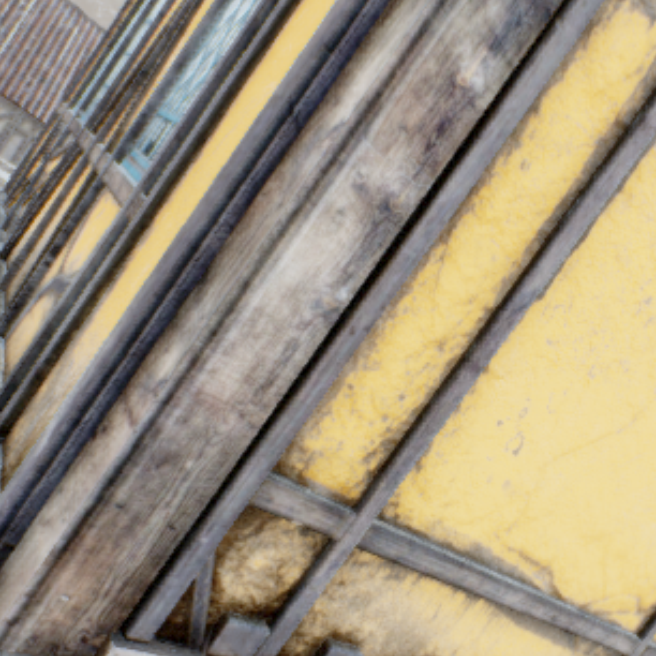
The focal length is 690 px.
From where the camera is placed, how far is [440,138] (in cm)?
173

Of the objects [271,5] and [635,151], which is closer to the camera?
[635,151]

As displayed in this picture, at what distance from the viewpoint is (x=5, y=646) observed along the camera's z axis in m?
1.76

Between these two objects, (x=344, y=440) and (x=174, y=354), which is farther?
(x=344, y=440)

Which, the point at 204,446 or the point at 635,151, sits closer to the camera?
the point at 204,446

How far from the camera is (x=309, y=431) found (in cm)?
186

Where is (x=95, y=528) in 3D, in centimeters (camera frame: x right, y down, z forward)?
(-55, 50, 174)

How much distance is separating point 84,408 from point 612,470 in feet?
5.76

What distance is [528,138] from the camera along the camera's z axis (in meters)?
1.81

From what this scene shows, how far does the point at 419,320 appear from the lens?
1.87 m

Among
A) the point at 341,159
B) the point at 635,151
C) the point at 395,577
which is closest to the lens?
the point at 341,159

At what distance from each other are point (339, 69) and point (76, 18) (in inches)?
907

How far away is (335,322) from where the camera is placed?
70.4 inches

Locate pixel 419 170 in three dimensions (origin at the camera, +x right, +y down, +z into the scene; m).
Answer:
(0.24, -0.38, 1.74)

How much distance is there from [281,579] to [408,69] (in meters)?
1.41

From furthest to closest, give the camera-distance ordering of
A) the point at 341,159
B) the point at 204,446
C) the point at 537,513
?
the point at 537,513 > the point at 204,446 > the point at 341,159

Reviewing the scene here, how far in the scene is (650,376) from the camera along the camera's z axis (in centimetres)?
227

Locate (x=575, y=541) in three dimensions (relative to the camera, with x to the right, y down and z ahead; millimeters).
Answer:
(945, 814, 2422)

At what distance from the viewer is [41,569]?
1729 millimetres

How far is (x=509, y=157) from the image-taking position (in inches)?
71.2

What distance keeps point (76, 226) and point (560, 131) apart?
7.46 ft

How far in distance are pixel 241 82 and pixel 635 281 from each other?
140 centimetres

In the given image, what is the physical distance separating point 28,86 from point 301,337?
68.5 feet
